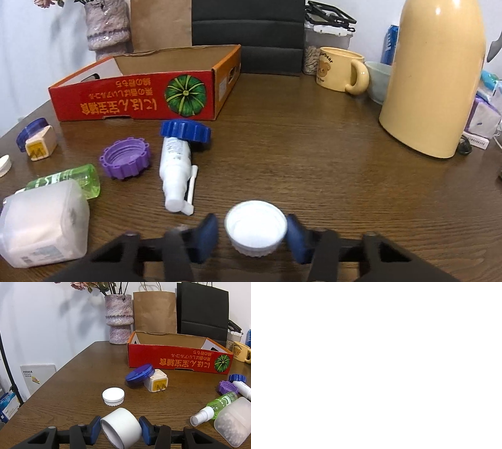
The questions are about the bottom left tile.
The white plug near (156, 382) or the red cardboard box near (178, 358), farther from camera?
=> The red cardboard box
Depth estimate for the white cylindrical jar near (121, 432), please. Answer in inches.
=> Roughly 4.7 in
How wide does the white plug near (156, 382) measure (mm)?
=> Roughly 50 mm
